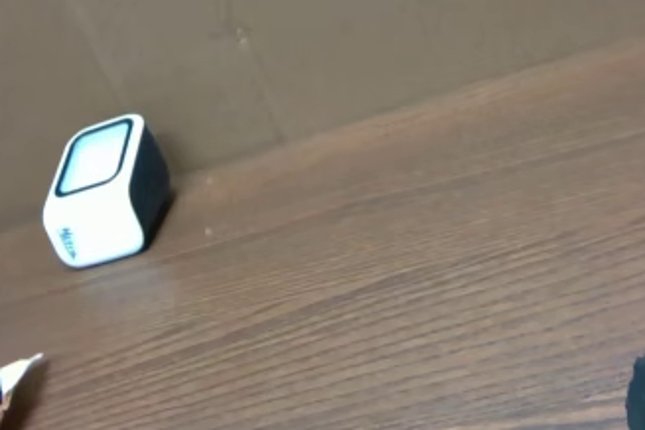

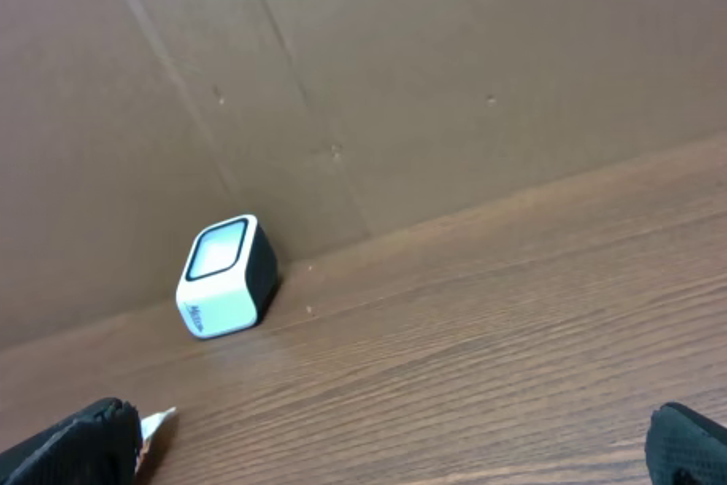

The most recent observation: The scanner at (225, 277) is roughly 12 cm across.
